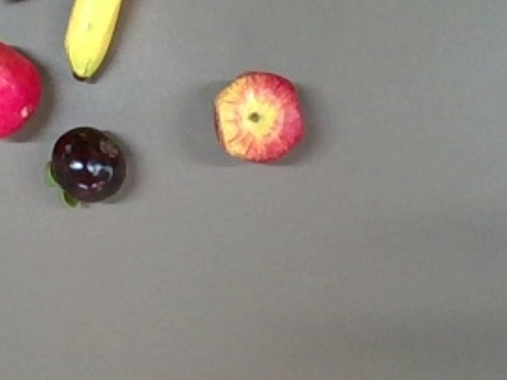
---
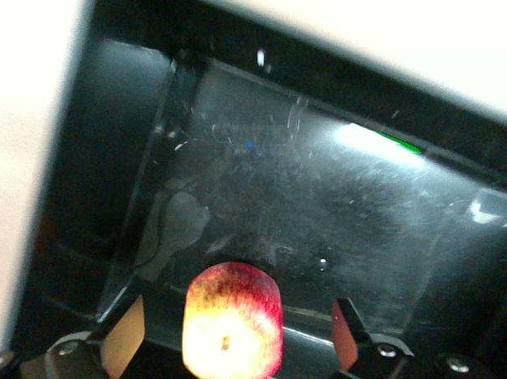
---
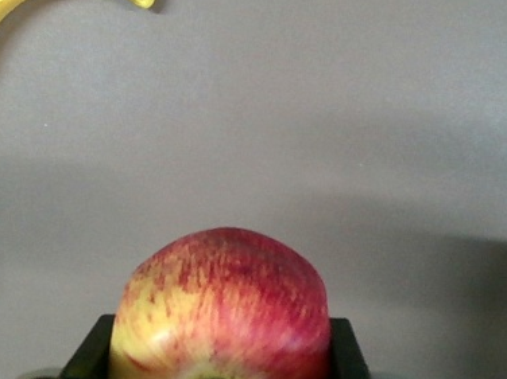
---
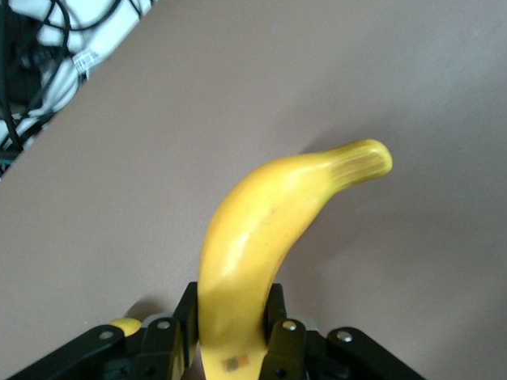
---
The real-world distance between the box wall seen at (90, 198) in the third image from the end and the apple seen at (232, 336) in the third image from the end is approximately 11.2 centimetres.
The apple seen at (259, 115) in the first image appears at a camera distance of 54.9 centimetres.
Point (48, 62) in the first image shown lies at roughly 60.8 centimetres from the camera.
